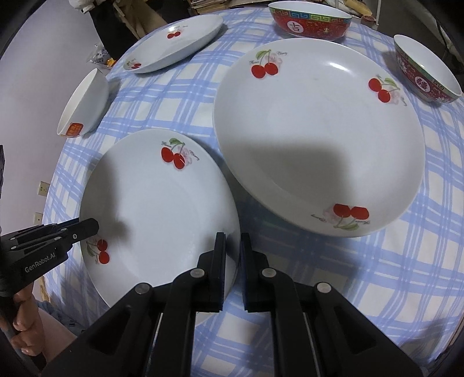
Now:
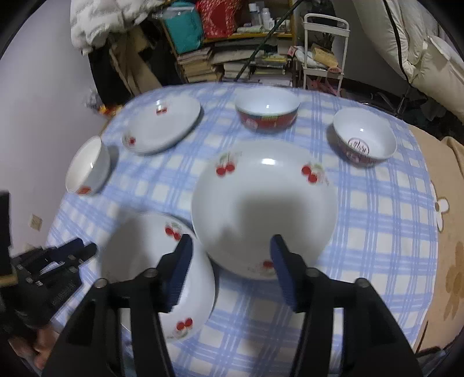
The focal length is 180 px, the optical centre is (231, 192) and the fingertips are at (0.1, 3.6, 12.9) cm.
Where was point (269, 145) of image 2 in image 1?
[323, 46]
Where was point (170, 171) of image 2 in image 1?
[183, 82]
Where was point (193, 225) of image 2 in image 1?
[217, 145]
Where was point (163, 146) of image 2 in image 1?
[174, 58]
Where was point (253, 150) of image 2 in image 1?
[301, 50]
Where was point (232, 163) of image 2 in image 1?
[274, 62]
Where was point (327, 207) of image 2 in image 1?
[410, 135]
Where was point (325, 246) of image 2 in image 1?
[415, 191]
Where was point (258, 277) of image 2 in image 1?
[330, 231]
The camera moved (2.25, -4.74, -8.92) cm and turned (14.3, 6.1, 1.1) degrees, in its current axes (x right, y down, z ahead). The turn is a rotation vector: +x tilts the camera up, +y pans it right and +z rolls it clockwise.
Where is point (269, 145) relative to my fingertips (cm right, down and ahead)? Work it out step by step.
In image 1: (323, 46)
Lens distortion: too large to triangulate
Depth by eye ≈ 25.2 cm
Right of the camera ≈ 5.5 cm
Down from the camera ≈ -6.9 cm
Offset = (right, down, depth) - fingertips = (5.5, -6.9, 25.2) - (0.1, 3.6, 12.9) = (5.4, -10.5, 12.3) cm
Is that point where the fingertips would close? no
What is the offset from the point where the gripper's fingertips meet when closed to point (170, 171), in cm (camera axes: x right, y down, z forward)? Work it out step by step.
In image 1: (183, 82)
Lens distortion: too large to triangulate
Depth by eye ≈ 28.8 cm
Right of the camera ≈ -10.2 cm
Down from the camera ≈ -3.6 cm
Offset = (right, down, depth) - fingertips = (-10.2, -3.6, 28.8) - (0.1, 3.6, 12.9) = (-10.3, -7.2, 15.9) cm
Is that point where the fingertips would close? no
